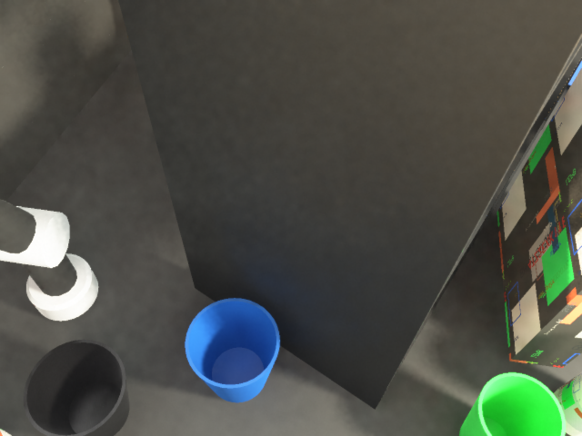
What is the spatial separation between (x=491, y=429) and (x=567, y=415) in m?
0.072

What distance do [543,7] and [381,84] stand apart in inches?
3.17

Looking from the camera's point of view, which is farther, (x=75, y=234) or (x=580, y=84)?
(x=75, y=234)

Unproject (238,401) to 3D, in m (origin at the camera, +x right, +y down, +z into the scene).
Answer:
(-0.052, 0.183, 0.564)

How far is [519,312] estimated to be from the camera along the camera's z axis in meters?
0.592

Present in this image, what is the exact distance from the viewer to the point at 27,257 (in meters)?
0.513

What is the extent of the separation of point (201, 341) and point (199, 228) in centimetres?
11.7

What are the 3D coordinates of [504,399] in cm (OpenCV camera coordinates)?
(20.0, 17.0, 53.1)

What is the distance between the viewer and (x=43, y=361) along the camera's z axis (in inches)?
20.22

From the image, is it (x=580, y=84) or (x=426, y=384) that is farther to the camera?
(x=426, y=384)

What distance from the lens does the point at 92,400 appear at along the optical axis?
568 mm

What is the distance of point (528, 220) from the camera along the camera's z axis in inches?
23.57

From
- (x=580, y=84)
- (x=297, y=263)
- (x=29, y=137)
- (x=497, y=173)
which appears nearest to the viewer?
(x=497, y=173)

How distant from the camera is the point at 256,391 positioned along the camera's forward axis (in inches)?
21.71

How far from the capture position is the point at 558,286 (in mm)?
506

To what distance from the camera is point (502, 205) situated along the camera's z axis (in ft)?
2.271

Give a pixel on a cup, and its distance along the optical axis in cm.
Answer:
(233,348), 60.2 cm

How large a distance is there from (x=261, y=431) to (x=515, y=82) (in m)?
0.449
